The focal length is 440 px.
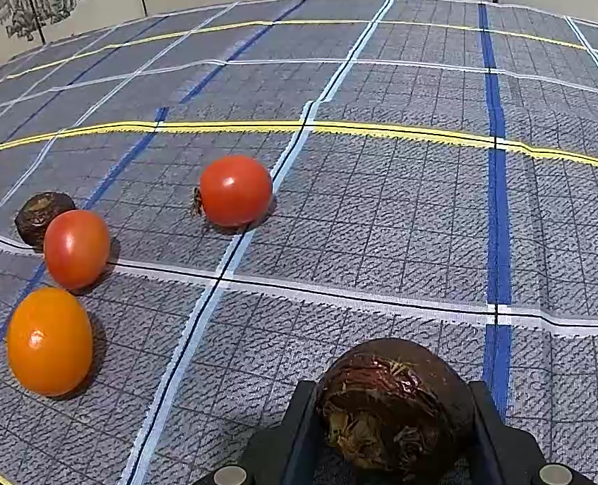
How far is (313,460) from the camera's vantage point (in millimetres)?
94

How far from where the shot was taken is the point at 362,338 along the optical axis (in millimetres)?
138

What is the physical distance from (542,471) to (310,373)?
3.15 inches

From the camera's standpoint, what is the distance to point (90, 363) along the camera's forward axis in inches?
5.50

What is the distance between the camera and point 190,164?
0.759 feet

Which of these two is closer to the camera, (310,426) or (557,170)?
(310,426)

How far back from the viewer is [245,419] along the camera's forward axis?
0.124 metres

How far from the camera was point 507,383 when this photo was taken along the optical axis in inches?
4.57

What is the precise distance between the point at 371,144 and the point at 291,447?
16.6 centimetres

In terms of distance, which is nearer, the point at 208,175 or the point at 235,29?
the point at 208,175

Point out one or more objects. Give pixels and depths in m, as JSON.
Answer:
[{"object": "dark brown wrinkled fruit", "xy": [393, 416], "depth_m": 0.086}, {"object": "plaid cloth", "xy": [534, 200], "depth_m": 0.171}]

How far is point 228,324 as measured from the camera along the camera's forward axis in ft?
0.495

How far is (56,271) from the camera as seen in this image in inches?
6.48

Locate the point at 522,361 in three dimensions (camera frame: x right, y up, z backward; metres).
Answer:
(0.070, -0.038, -0.120)

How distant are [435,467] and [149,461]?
0.288 ft

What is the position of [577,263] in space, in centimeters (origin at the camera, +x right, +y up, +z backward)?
(10.7, -0.6, -14.3)

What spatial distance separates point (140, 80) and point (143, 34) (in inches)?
7.53

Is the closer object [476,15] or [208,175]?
[208,175]
